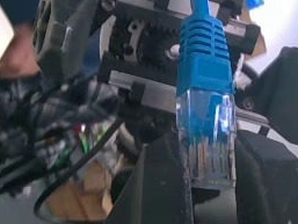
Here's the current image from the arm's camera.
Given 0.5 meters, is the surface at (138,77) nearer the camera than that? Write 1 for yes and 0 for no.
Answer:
1
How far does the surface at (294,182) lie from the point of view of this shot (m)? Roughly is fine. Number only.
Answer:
0.07
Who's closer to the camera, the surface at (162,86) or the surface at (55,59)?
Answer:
surface at (55,59)
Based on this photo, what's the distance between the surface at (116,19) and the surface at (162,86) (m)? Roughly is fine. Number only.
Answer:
0.03
